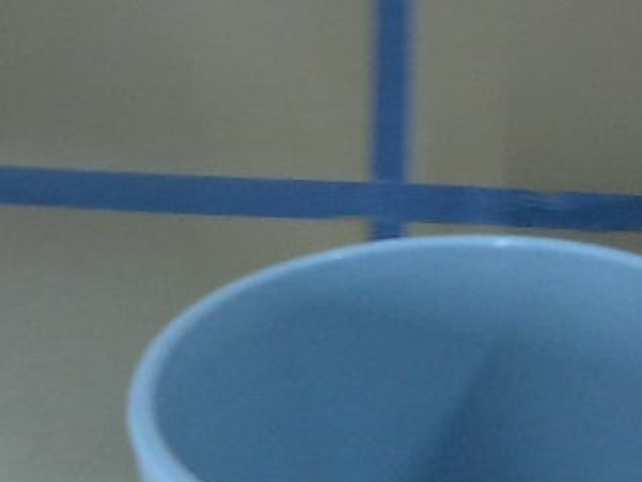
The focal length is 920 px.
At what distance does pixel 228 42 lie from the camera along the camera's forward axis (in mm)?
247

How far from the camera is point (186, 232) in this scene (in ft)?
0.798

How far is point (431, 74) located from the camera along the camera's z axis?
0.796 ft

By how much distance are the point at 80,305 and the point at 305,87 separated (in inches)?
3.22

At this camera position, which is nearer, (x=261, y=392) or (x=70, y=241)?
(x=261, y=392)

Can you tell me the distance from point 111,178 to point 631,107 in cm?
13.8

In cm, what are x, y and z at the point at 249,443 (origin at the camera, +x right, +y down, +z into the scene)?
(-1.4, 3.9, 17.8)

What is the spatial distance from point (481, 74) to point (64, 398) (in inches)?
5.42

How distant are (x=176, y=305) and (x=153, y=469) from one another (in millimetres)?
80

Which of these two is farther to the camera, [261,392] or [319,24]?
[319,24]

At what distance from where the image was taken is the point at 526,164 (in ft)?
0.784

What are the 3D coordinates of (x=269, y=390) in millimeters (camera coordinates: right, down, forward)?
(-10, 30, 187)

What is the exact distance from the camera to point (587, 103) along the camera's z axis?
0.239 m

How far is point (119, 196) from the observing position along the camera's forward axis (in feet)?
0.804

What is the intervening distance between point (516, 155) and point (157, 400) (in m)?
0.113

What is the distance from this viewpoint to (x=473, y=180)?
9.44 inches

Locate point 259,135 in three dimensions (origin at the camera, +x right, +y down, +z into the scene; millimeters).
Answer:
(-16, -28, 244)

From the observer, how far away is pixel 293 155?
0.243 meters

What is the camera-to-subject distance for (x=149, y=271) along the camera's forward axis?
0.243m

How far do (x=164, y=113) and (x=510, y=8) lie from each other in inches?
3.79
